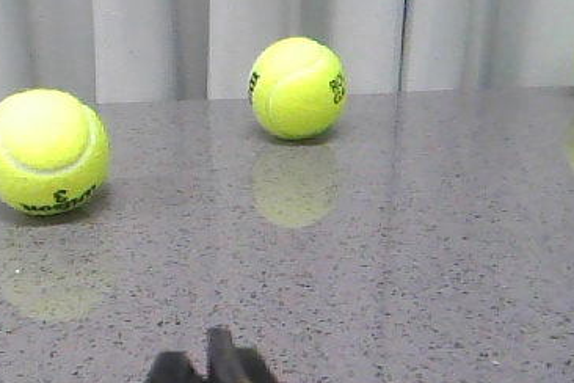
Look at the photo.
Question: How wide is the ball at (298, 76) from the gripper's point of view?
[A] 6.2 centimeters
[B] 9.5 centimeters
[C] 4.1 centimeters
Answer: A

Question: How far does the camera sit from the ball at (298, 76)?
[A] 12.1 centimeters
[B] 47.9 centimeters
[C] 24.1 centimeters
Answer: B

